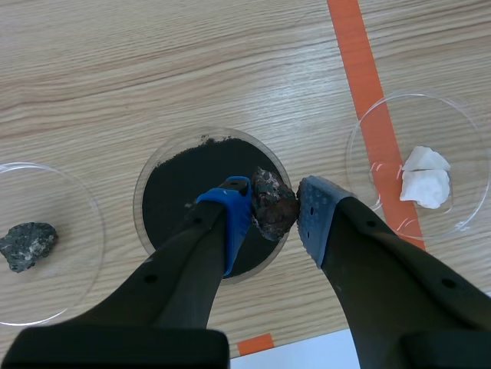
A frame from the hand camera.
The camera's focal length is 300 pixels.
In the real world, how wide is the dark reddish-brown mineral (m)? Just the number. Answer: 0.022
How long is the dark reddish-brown mineral, measured along its longest visible side (m)? Just the number. Answer: 0.033
